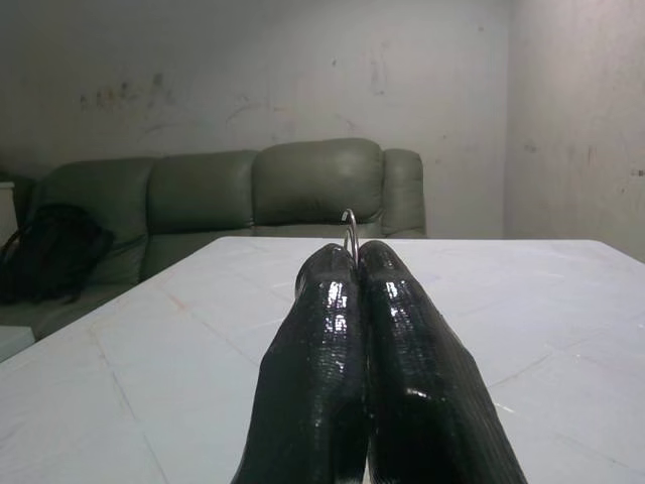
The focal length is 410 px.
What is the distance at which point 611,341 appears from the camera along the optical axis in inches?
15.86

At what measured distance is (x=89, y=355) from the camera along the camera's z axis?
432mm

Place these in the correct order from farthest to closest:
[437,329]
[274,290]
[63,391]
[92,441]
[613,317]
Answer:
[274,290] → [613,317] → [63,391] → [92,441] → [437,329]

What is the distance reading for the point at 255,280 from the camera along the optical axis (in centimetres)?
64.9

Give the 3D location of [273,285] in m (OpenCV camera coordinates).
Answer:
(-0.074, 0.081, 0.616)

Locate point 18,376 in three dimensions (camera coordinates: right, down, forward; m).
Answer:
(-0.298, 0.142, 0.397)

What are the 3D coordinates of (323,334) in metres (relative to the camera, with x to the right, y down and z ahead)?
(0.000, 0.016, 0.064)

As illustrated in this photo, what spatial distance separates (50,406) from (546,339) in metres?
0.47

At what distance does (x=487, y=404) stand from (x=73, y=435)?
13.93 inches

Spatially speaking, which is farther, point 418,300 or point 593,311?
point 593,311

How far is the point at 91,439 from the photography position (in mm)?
304

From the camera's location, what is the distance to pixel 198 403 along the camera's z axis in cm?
34.1

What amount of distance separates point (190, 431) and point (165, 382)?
0.08 m

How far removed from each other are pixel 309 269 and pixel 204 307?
0.50 meters

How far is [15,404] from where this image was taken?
354 millimetres

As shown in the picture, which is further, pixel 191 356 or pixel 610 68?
pixel 610 68

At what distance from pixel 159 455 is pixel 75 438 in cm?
7.6

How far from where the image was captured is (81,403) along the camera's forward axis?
34.8cm

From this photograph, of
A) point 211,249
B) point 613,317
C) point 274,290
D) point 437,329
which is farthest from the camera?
point 211,249

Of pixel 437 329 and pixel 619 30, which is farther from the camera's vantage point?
pixel 619 30

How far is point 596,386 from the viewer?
0.33m

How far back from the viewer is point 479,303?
506 mm

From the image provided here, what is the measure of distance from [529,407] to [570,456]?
0.163 ft
